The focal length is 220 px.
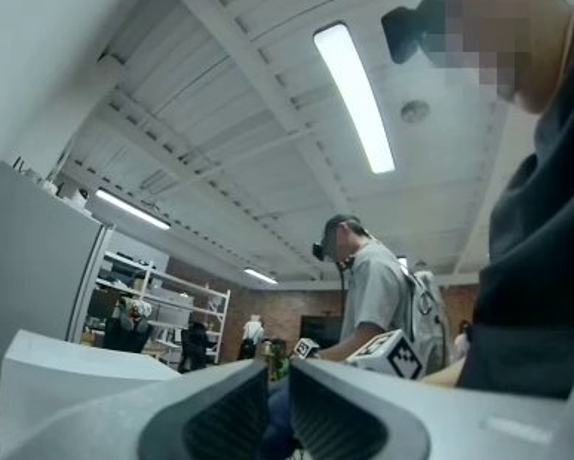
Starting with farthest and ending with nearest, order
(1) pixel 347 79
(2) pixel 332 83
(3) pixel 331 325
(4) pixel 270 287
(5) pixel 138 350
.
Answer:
1. (4) pixel 270 287
2. (3) pixel 331 325
3. (5) pixel 138 350
4. (2) pixel 332 83
5. (1) pixel 347 79

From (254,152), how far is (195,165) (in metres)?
0.97

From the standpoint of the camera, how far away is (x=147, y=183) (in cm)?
292.9

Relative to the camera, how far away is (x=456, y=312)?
3604mm

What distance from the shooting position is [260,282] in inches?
184.26

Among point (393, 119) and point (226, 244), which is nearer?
point (393, 119)

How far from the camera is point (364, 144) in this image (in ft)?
5.13

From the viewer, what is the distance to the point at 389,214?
3.03 m

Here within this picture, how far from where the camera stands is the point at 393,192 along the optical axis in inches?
102.92

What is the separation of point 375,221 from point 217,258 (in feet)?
10.61

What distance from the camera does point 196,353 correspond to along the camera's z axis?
2.57 metres

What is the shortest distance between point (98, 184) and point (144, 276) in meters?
1.69

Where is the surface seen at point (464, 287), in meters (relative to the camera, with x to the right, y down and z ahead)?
(3.523, 1.040, 3.747)

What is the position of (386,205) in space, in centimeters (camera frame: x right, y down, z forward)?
(130.5, -33.4, 286.5)

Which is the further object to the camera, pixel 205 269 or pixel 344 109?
pixel 205 269

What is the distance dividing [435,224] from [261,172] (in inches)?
102.00

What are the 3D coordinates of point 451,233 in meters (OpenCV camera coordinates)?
(2.605, 0.013, 3.175)

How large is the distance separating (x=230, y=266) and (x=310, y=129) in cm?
371.1

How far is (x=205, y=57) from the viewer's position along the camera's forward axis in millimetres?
1433

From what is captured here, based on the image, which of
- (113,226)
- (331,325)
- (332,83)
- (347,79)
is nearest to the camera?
(113,226)

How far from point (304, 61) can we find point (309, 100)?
331 millimetres

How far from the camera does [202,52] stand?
1397mm

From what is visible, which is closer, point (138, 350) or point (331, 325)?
point (138, 350)
